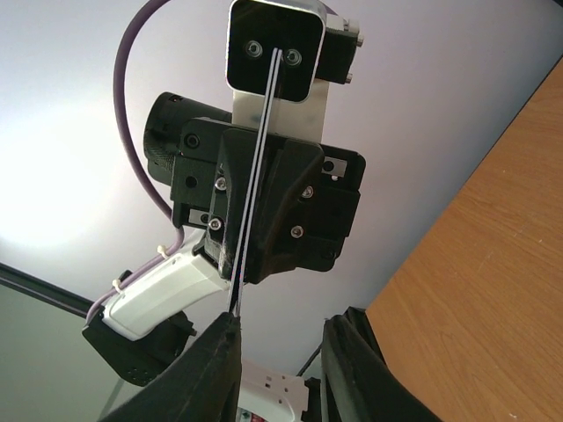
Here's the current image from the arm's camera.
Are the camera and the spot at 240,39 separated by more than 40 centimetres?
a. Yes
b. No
b
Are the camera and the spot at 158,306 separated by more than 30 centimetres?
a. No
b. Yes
b
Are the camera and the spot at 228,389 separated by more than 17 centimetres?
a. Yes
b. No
b
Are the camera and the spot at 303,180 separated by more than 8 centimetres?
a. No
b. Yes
b
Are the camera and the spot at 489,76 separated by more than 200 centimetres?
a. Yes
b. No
b
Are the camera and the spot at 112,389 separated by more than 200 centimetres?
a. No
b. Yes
a
